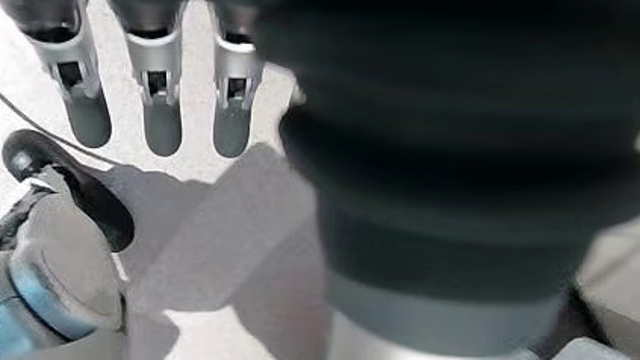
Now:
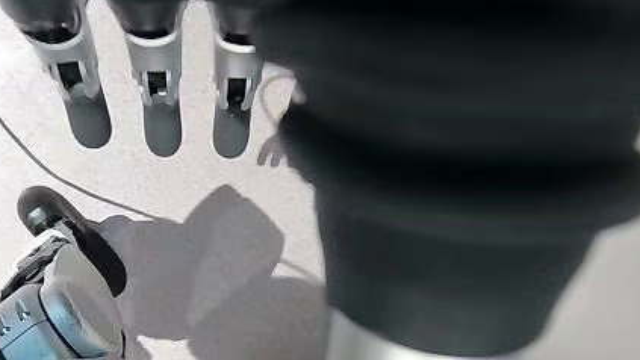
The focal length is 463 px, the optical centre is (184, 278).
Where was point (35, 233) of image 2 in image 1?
[20, 182]
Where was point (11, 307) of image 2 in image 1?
moved
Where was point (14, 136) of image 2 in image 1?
out of view
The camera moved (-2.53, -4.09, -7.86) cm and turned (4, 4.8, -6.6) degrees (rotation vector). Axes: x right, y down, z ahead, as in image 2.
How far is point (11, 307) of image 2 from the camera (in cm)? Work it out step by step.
Match in image 1: it moved, so can't triangulate
Depth ~ 31.9 cm
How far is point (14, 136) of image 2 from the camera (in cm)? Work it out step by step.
Match in image 1: out of view, so can't triangulate
Depth ~ 64.5 cm
